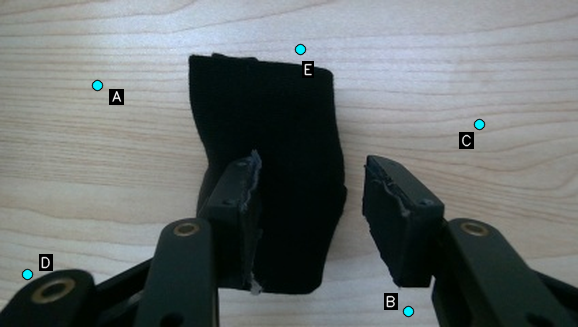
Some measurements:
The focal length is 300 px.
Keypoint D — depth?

~16.0 centimetres.

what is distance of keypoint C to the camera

~12.7 centimetres.

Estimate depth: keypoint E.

~12.9 centimetres.

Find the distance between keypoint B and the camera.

~14.4 centimetres.

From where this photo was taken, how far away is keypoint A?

~13.9 centimetres.

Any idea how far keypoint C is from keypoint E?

~8.4 centimetres.

